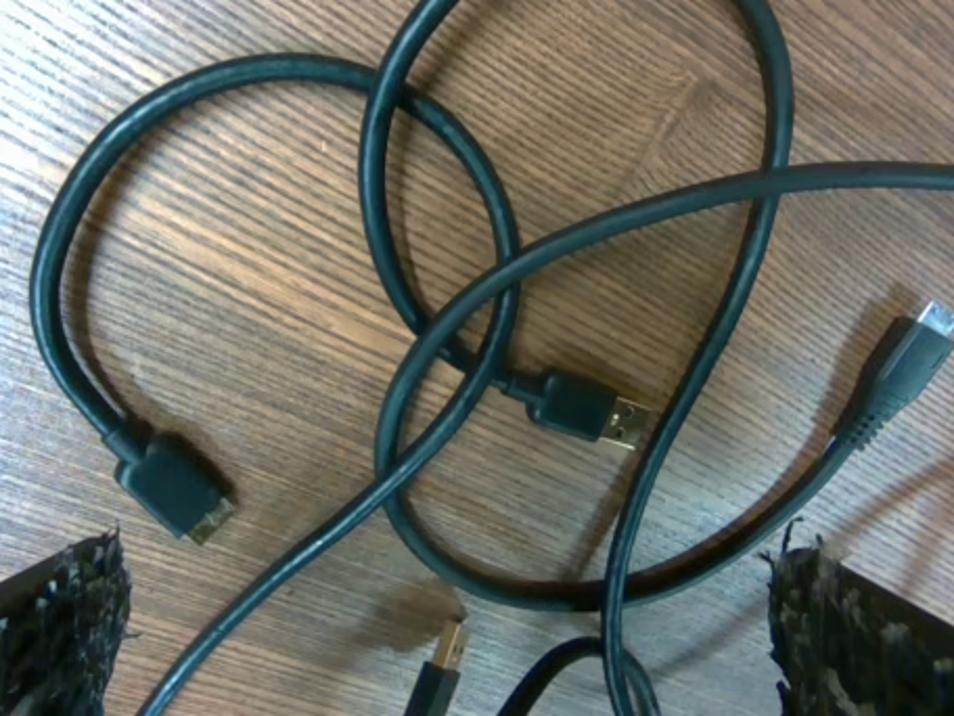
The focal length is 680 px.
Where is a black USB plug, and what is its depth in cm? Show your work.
Pixel: (913, 348)
Edge pixels: (851, 442), (942, 306)
Size in the image = √((942 − 851)² + (442 − 306)²) = 164 px
Real size ≈ 4.4 cm
Depth = focal length × real size / size in the image = 680 × 4.4 / 164 = 18.2 cm
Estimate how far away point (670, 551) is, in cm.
19.8
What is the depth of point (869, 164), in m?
0.144
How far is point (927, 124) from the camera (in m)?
0.172
